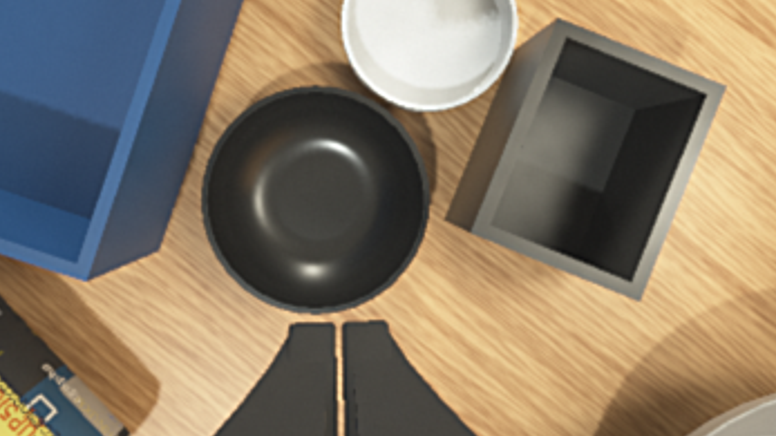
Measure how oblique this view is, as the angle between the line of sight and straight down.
Around 5 deg.
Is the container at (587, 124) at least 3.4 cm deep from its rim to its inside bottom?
Yes.
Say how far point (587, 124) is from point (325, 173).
Around 13.6 cm.
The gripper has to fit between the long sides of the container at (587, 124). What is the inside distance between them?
Around 6.2 cm.
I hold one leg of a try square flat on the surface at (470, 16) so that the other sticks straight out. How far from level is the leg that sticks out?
Around 90 deg.
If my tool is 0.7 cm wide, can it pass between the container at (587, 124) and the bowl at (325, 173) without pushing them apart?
Yes.
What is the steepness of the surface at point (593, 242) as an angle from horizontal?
Around 89 deg.
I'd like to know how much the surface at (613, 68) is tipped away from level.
Around 89 deg.
